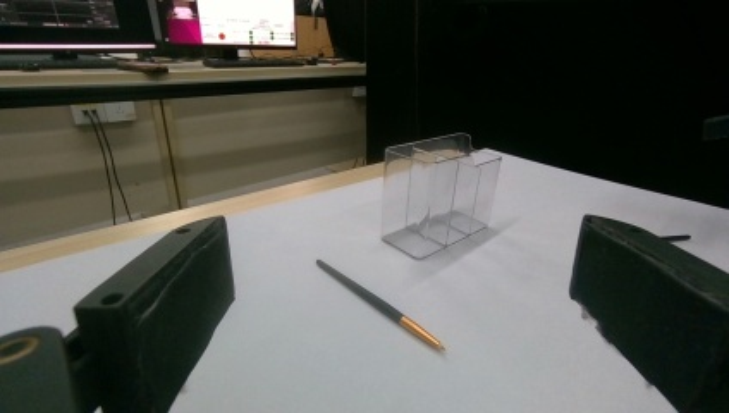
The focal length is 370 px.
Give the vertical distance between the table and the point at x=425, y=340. around 0.0 centimeters
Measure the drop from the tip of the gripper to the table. around 14.7 centimeters
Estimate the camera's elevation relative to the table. around 20.2 centimeters
